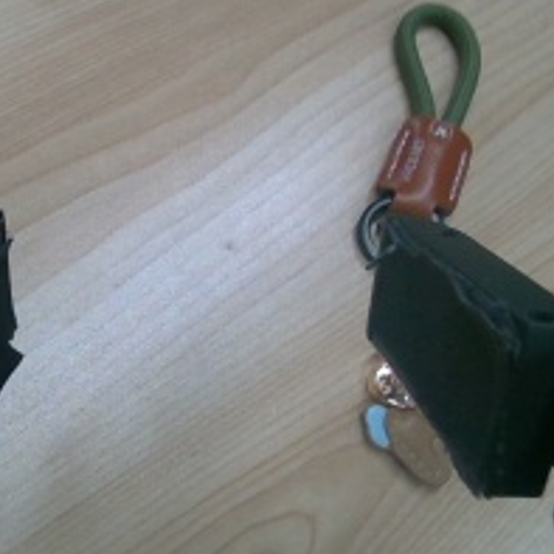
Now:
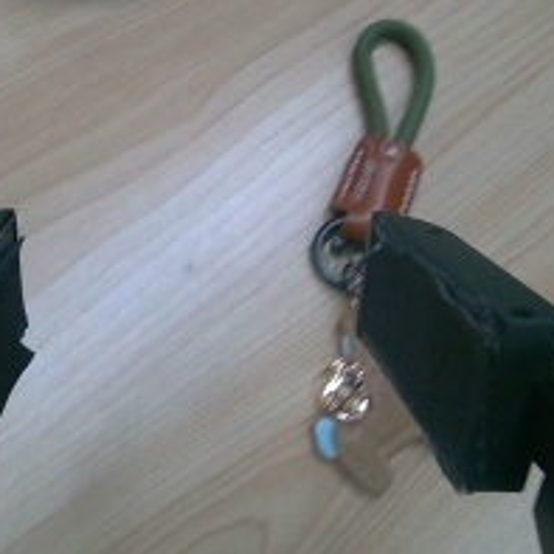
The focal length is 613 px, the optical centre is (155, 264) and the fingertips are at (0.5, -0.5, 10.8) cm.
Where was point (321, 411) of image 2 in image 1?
[372, 398]
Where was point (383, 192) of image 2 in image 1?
[433, 173]
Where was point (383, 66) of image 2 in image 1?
[426, 50]
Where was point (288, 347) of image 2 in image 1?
[335, 329]
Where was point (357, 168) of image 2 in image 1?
[404, 149]
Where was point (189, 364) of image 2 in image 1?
[231, 344]
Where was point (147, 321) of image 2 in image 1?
[186, 299]
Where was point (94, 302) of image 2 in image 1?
[128, 277]
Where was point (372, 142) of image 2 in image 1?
[419, 122]
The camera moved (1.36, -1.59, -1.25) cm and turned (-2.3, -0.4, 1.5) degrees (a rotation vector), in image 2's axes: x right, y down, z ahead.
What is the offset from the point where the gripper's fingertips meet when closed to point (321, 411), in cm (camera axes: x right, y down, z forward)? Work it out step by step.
Same point in image 1: (372, 398)
Lens distortion: small
Without the rotation = (372, 398) rotated by (2.3, 0.4, -1.5) degrees = (378, 367)
Disparity in x = 378 - 321 = 57 px
Pixels from centre = 378 - 155 = 223 px
Depth = (focal length * move right - pixels from centre * move ahead) / disparity = (613 * 1.36 - 223 * (-1.25)) / 57 = (833.68 - (-278.75)) / 57 = 1112.43 / 57 = 19.5 cm
Right of the camera = (x - centre x) * depth / focal length = (321 - 155) * 19.5 / 613 = 5.3 cm
Down from the camera = (y - centre y) * depth / focal length = (411 - 264) * 19.5 / 613 = 4.7 cm
From the fingertips = (right, down, depth) - fingertips = (5.3, 4.7, 19.5) - (0.5, -0.5, 10.8) = (4.8, 5.2, 8.7) cm
Would closing now pinch that exact spot? no
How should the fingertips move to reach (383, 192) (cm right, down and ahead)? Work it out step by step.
Same point in image 1: (433, 173)
Lens distortion: small
Without the rotation = (433, 173) rotated by (2.3, 0.4, -1.5) degrees = (437, 140)
Disparity in x = 437 - 383 = 54 px
Pixels from centre = 437 - 155 = 282 px
Depth = (focal length * move right - pixels from centre * move ahead) / disparity = (613 * 1.36 - 282 * (-1.25)) / 54 = (833.68 - (-352.5)) / 54 = 1186.18 / 54 = 22.0 cm
Right of the camera = (x - centre x) * depth / focal length = (383 - 155) * 22.0 / 613 = 8.2 cm
Down from the camera = (y - centre y) * depth / focal length = (192 - 264) * 22.0 / 613 = -2.6 cm
From the fingertips = (right, down, depth) - fingertips = (8.2, -2.6, 22.0) - (0.5, -0.5, 10.8) = (7.7, -2.1, 11.2) cm
Would closing now pinch that exact spot? no
